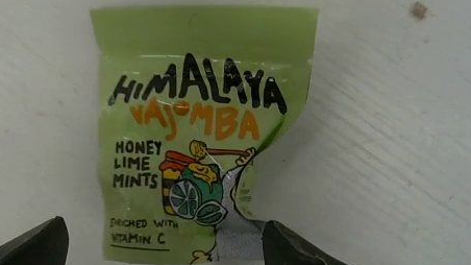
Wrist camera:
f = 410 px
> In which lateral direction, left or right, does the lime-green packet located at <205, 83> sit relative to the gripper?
right
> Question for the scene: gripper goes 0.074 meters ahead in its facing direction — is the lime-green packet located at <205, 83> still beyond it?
No.
